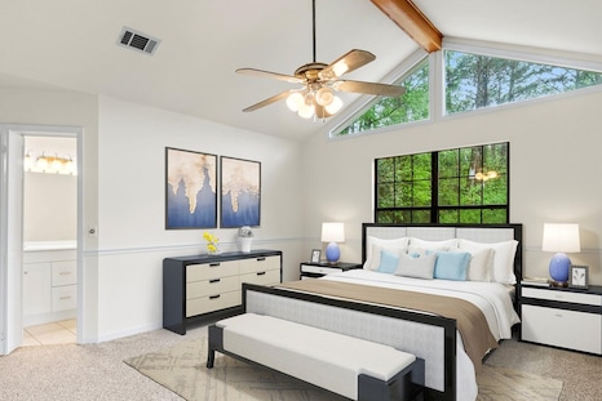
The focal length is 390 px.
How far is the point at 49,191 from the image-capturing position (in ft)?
17.8

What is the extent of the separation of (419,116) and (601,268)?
8.73ft

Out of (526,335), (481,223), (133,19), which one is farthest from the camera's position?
(481,223)

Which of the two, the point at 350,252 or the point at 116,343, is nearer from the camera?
the point at 116,343

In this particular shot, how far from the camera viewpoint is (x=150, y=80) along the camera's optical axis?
13.1 feet

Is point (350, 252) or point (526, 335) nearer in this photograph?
point (526, 335)

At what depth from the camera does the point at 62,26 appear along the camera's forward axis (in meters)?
3.05

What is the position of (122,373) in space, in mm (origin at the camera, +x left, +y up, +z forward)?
(1519, -1469, 3035)

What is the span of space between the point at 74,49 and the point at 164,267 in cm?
247

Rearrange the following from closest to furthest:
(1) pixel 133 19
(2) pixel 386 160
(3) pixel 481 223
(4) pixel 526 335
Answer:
(1) pixel 133 19, (4) pixel 526 335, (3) pixel 481 223, (2) pixel 386 160

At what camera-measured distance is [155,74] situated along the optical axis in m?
3.93

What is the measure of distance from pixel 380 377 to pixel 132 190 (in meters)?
3.31

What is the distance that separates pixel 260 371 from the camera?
3.15 m

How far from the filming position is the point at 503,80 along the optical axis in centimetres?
493

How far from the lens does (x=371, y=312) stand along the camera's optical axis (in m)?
2.87

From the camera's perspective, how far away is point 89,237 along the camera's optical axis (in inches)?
151

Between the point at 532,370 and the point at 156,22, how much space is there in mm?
4408

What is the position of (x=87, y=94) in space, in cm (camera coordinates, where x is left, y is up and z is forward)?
(226, 111, 390)

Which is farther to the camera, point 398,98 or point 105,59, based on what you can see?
point 398,98

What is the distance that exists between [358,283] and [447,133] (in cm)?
244

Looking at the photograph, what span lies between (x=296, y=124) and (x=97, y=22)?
3.34 metres

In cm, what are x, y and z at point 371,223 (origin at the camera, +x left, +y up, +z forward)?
(-99, -35, 573)

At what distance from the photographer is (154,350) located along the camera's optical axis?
362cm
